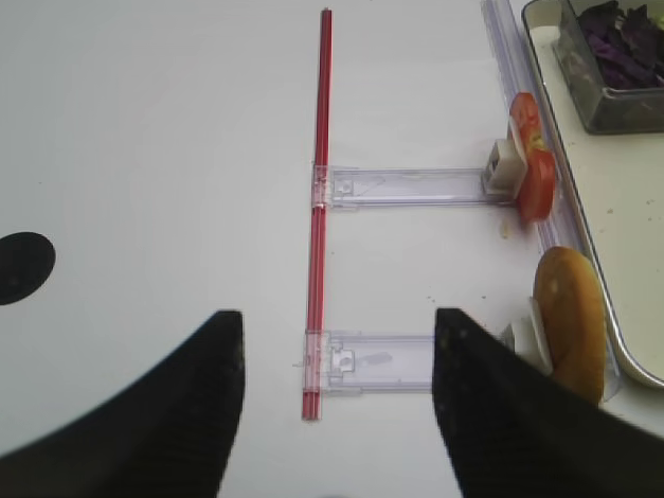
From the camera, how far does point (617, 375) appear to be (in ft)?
1.05

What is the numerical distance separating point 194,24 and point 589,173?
0.40 metres

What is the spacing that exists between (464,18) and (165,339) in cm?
40.6

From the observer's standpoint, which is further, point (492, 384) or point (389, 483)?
point (389, 483)

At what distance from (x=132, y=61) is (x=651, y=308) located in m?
0.48

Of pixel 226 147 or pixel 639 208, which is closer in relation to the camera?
pixel 639 208

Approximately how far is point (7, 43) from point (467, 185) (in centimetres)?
47.3

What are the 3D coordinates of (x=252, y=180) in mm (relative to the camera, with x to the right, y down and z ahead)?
(-64, -55, 415)

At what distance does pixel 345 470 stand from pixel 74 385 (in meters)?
0.18

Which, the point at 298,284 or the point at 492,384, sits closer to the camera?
the point at 492,384

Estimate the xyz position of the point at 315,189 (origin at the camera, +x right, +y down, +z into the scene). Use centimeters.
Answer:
(-1.3, -4.7, 40.7)

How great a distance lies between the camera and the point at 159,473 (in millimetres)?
69

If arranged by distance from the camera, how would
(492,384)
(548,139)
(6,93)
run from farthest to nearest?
(6,93) > (548,139) > (492,384)

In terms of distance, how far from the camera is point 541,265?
0.999 ft

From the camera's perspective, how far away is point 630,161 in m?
0.41

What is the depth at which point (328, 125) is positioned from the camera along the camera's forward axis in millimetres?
441

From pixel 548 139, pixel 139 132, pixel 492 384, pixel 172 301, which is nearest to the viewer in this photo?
pixel 492 384

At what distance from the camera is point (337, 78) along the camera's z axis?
1.544 feet

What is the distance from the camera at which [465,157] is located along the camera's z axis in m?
0.42

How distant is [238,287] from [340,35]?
282 mm

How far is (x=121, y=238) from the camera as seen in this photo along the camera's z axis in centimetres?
39.2

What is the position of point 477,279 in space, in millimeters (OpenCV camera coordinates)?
(101, 21, 362)

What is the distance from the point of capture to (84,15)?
0.54m
